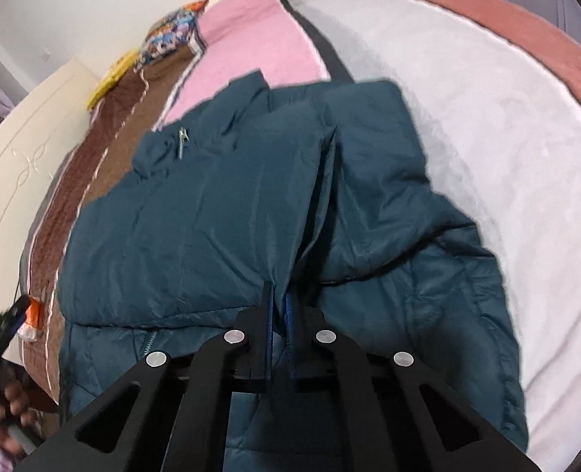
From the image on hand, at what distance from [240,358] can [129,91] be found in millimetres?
1292

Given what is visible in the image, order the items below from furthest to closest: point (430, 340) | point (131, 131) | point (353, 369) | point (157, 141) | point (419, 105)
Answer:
point (131, 131)
point (157, 141)
point (419, 105)
point (430, 340)
point (353, 369)

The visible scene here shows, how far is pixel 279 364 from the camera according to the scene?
14.0cm

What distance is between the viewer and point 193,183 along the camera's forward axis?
0.190m

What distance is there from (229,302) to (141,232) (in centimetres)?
11.8

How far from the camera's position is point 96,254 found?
229 millimetres

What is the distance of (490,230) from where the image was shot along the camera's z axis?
0.141 metres

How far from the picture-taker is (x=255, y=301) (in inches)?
5.63

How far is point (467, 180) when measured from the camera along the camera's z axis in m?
0.164

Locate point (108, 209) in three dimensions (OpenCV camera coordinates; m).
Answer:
(-0.225, -0.033, 0.256)

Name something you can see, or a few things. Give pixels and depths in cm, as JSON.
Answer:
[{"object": "folded sleeve", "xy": [306, 211], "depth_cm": 13.9}, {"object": "jacket", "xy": [199, 232], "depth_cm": 16.6}]

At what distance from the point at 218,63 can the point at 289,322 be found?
2.193ft

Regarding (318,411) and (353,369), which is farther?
(318,411)

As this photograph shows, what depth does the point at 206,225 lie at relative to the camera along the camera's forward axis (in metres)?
0.165

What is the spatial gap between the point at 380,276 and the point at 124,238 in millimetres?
228

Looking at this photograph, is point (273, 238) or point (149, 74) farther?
point (149, 74)

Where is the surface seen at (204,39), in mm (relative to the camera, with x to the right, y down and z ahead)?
(-338, -789, 747)

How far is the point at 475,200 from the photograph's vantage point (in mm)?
155
